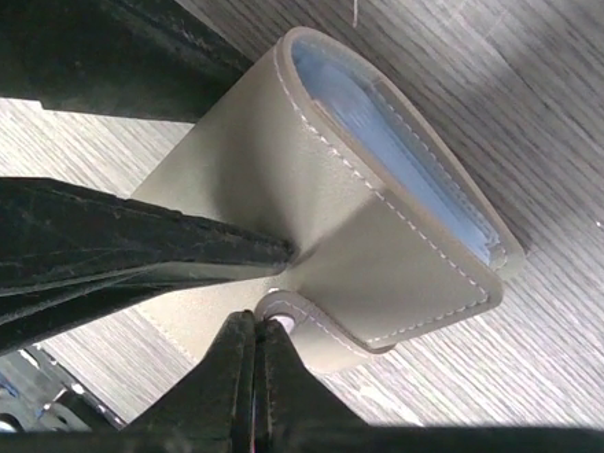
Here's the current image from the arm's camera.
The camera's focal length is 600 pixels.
The estimated depth of pixel (497, 286) from the camera is 12.6 cm.
Pixel (55, 102) has a depth from the camera of 13.9 cm.
In this image, the depth of pixel (218, 58) is roughly 12.7 cm.
Judging by eye, pixel (218, 428) is 7.8 cm from the camera.
Along the camera's viewing axis, pixel (593, 389) is 16.1 cm out.
Pixel (431, 404) is at a depth of 19.1 cm.
